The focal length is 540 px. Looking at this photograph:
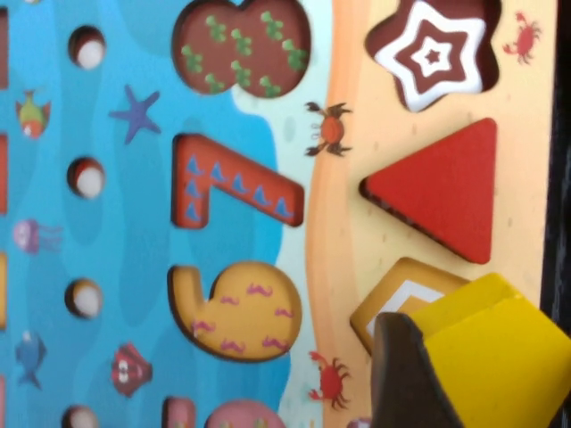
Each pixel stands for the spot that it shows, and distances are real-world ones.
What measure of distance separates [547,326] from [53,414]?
137 mm

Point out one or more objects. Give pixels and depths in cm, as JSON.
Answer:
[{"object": "seated red triangle", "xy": [442, 191], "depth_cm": 13.4}]

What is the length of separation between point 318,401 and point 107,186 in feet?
0.277

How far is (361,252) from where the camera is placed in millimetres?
143

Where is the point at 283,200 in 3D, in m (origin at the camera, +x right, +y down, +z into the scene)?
(-0.001, -0.005, 0.147)

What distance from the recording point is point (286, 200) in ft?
0.483

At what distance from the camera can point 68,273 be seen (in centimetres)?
16.0

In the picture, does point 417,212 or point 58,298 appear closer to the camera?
point 417,212

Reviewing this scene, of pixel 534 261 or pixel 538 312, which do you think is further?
pixel 534 261

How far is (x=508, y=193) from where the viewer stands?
0.136 meters

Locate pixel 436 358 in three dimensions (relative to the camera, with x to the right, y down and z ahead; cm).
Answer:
(2.9, 2.7, 10.5)

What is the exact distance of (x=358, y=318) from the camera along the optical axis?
0.474 feet

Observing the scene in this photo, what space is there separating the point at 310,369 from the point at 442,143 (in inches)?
2.71

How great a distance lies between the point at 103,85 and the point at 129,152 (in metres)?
0.021

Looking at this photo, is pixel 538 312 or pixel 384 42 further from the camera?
pixel 384 42

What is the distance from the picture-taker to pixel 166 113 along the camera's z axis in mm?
152

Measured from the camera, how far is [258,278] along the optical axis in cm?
15.1

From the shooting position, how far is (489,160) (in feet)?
0.435
